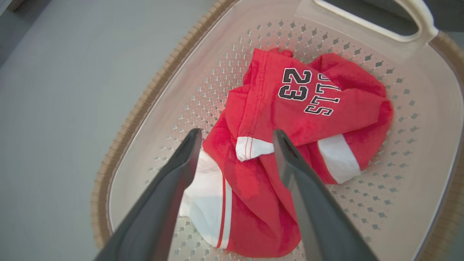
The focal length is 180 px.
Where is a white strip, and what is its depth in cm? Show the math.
Pixel: (342, 164)
Edge pixels: (325, 164), (351, 151)
Apparent size = √((351 - 325)² + (164 - 151)²) = 29 px
Actual size ≈ 3.2 cm
Distance = focal length · actual size / apparent size = 180 · 3.2 / 29 = 19.9 cm
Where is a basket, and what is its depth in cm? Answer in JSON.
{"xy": [401, 200], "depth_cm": 14.8}
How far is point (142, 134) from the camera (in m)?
0.155
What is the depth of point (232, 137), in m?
0.219
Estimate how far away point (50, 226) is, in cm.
30.2
